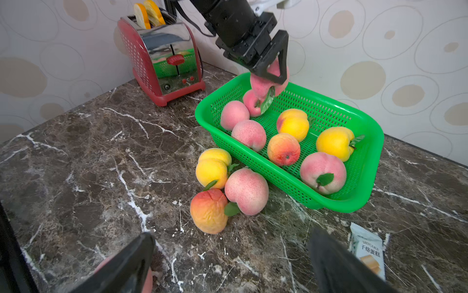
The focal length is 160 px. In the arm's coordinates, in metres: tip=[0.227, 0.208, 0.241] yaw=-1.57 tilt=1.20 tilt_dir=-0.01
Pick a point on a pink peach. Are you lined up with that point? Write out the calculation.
Pink peach: pixel (246, 188)
Going straight down, the gripper lands at: (231, 280)
Error right in the picture ≈ 0.023 m
Error up in the picture ≈ 0.114 m
Picture right, in the arm's axes = (cos(yaw), sin(yaw)) = (cos(-1.57), sin(-1.57)) = (0.001, -1.000)
Picture up, in the arm's axes = (-sin(yaw), cos(yaw)) = (1.000, 0.001)
Move = error right × picture right + error up × picture up = 0.023 × (0.001, -1.000) + 0.114 × (1.000, 0.001) = (0.114, -0.023) m
Target = tip + move = (0.227, 0.208) + (0.114, -0.023) = (0.341, 0.185) m
Distance to move = √(0.114² + (-0.023)²) = 0.116 m
Lined up (within 0.02 m)? 0.116 ≥ 0.02, so no
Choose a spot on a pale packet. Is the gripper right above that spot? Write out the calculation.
Pale packet: pixel (366, 245)
Going straight down, the gripper lands at: (231, 280)
Error right in the picture ≈ 0.236 m
Error up in the picture ≈ 0.046 m
Picture right, in the arm's axes = (cos(yaw), sin(yaw)) = (cos(-1.57), sin(-1.57)) = (0.001, -1.000)
Picture up, in the arm's axes = (-sin(yaw), cos(yaw)) = (1.000, 0.001)
Move = error right × picture right + error up × picture up = 0.236 × (0.001, -1.000) + 0.046 × (1.000, 0.001) = (0.046, -0.236) m
Target = tip + move = (0.227, 0.208) + (0.046, -0.236) = (0.273, -0.028) m
Distance to move = √(0.046² + (-0.236)²) = 0.240 m
Lined up (within 0.02 m)? 0.240 ≥ 0.02, so no
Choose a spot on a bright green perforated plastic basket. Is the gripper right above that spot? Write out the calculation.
Bright green perforated plastic basket: pixel (332, 113)
Going straight down, the gripper lands at: (231, 280)
Error right in the picture ≈ 0.248 m
Error up in the picture ≈ 0.307 m
Picture right, in the arm's axes = (cos(yaw), sin(yaw)) = (cos(-1.57), sin(-1.57)) = (0.001, -1.000)
Picture up, in the arm's axes = (-sin(yaw), cos(yaw)) = (1.000, 0.001)
Move = error right × picture right + error up × picture up = 0.248 × (0.001, -1.000) + 0.307 × (1.000, 0.001) = (0.307, -0.248) m
Target = tip + move = (0.227, 0.208) + (0.307, -0.248) = (0.534, -0.040) m
Distance to move = √(0.307² + (-0.248)²) = 0.395 m
Lined up (within 0.02 m)? 0.395 ≥ 0.02, so no
